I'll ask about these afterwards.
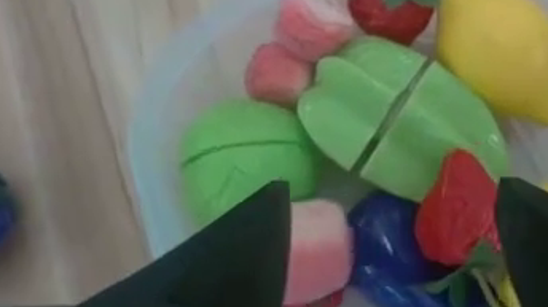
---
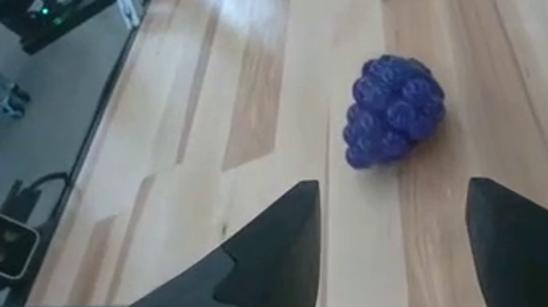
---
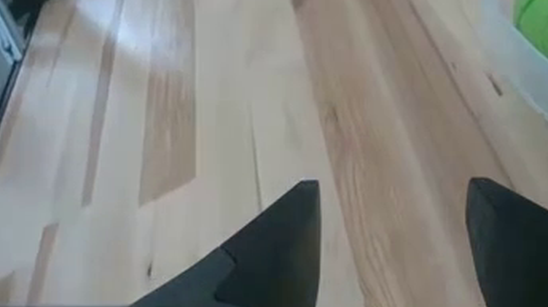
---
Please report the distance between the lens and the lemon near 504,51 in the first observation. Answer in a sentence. Its depth is about 0.168 m.
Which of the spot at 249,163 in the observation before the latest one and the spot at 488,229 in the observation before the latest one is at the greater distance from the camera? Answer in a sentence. That would be the spot at 249,163 in the observation before the latest one.
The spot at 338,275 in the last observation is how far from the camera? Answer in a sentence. The camera is 0.239 m from the spot at 338,275 in the last observation.
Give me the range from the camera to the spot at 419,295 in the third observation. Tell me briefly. 0.213 m or so.
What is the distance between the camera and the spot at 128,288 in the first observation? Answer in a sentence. The depth is 0.067 m.
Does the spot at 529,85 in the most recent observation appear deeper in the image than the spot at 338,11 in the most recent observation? no
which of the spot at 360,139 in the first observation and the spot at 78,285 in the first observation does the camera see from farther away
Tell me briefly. Probably the spot at 78,285 in the first observation.
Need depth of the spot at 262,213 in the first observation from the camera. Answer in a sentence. The camera is 0.089 m from the spot at 262,213 in the first observation.
